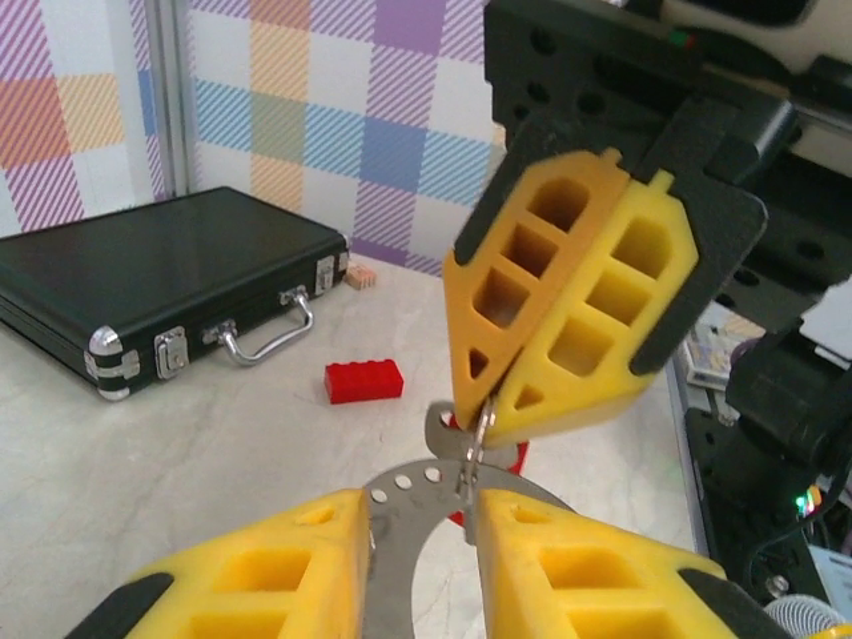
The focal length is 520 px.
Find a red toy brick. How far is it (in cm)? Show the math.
Pixel: (356, 380)
Edges: (325, 384), (402, 379)
Size in pixels = sqrt((402 - 325)^2 + (384 - 379)^2) = 77 px
Actual size ≈ 6.6 cm
Depth = focal length * actual size / size in pixels = 520 * 6.6 / 77 = 44.6 cm
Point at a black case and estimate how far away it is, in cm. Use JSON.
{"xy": [125, 293], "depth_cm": 42.2}
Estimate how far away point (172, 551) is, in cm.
31.3
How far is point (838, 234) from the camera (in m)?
0.115
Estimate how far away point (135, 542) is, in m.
0.314
